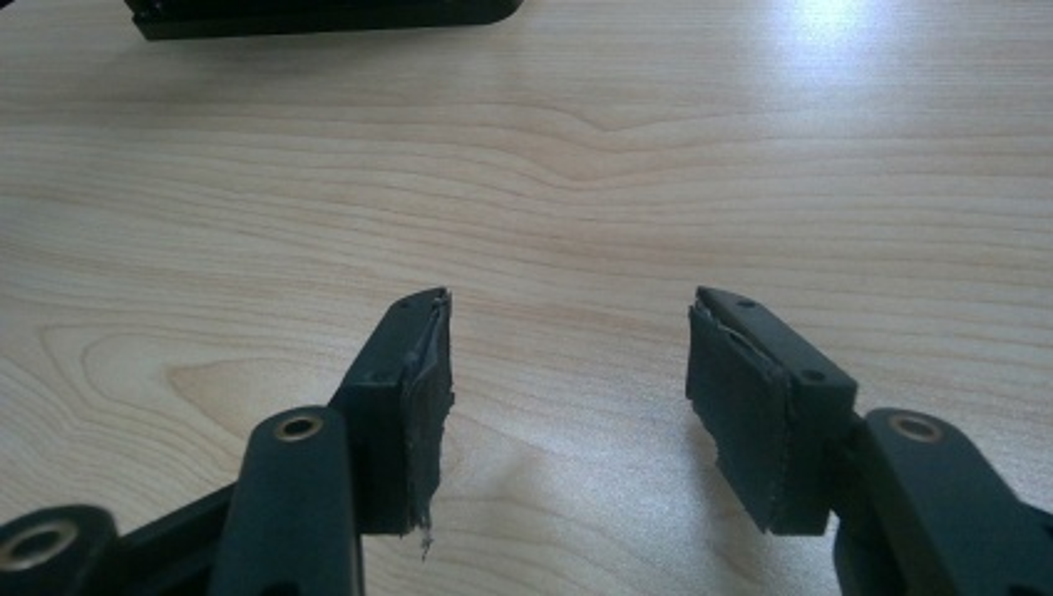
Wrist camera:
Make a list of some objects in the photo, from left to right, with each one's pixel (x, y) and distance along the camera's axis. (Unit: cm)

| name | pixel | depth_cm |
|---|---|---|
| black plastic object | [289, 522] | 6.3 |
| black plastic object | [771, 403] | 8.9 |

